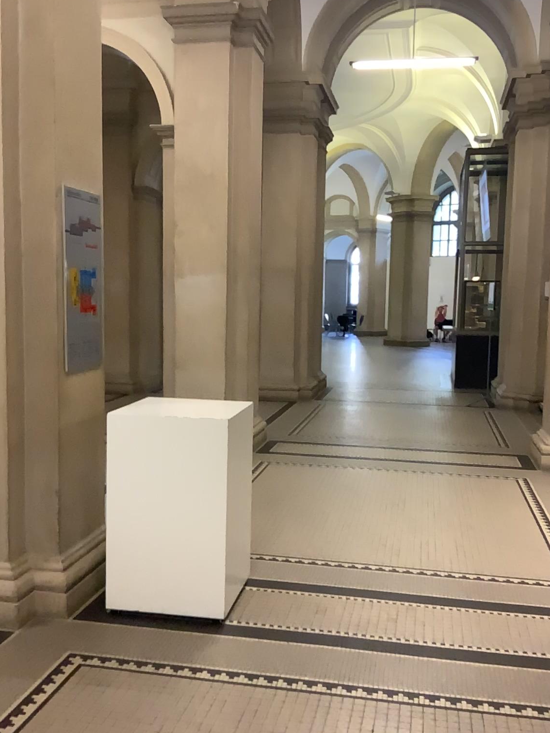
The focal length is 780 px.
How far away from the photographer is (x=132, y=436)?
12.2 feet

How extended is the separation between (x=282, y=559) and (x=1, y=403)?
1865mm

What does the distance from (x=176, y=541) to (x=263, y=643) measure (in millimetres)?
626

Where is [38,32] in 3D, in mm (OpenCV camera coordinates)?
(-1097, -1548, 3599)

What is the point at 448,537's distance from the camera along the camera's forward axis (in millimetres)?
4927

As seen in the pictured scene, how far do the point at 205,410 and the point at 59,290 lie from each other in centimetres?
94

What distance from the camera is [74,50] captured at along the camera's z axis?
373 centimetres

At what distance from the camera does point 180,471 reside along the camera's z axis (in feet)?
12.1

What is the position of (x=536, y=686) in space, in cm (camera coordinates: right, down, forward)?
(106, 130, 315)

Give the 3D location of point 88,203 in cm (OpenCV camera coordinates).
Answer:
(-93, -82, 390)

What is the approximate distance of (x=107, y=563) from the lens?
12.5 feet

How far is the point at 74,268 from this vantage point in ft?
12.8

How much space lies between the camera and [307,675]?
3207mm

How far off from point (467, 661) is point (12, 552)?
2164 mm

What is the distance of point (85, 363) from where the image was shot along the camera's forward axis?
4006 mm

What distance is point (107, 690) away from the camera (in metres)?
3.06
